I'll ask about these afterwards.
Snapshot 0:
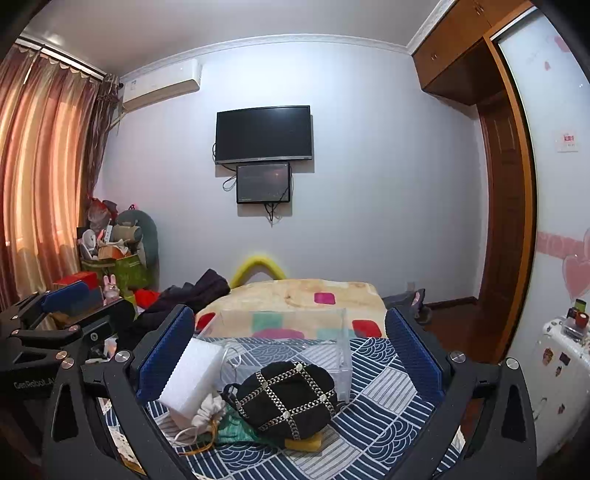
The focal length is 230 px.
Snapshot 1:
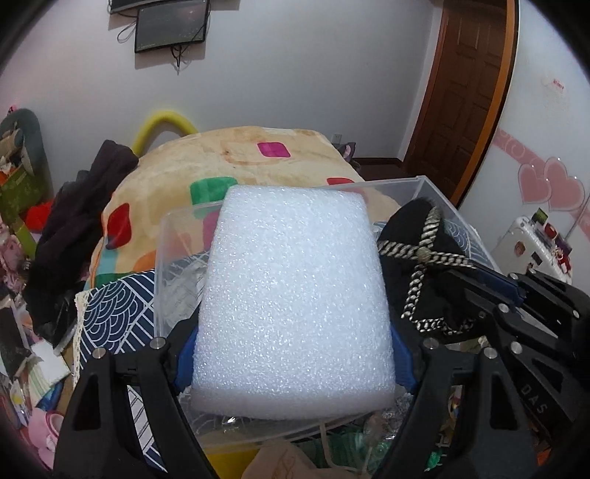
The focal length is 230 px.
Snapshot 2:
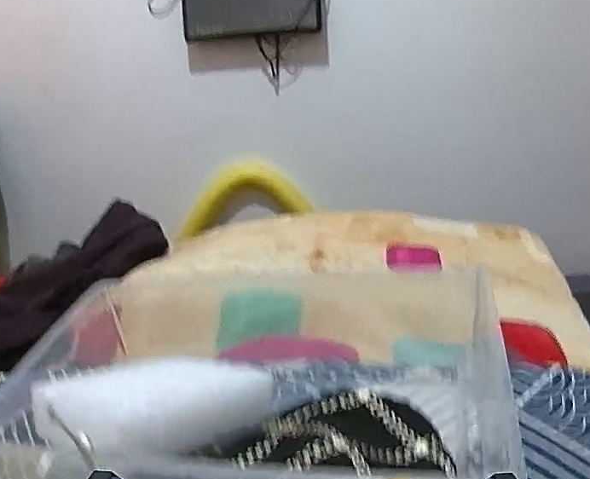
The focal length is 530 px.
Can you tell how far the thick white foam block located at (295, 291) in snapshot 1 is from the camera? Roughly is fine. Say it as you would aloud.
nine centimetres
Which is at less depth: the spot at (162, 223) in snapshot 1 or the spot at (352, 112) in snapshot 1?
the spot at (162, 223) in snapshot 1
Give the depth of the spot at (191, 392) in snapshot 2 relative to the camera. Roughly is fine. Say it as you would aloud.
twenty-four centimetres
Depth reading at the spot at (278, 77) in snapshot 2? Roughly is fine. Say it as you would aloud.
one hundred fifty-three centimetres
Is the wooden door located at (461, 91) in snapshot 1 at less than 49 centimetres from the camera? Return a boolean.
false
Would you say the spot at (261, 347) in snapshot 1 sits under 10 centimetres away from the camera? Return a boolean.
true
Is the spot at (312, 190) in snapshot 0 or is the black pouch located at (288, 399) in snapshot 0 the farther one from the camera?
the spot at (312, 190) in snapshot 0
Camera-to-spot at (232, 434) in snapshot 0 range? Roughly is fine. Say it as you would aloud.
twenty-one centimetres
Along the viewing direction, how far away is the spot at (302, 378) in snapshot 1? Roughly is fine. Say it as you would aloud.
seven centimetres
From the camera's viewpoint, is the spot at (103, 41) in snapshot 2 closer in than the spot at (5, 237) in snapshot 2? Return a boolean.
true
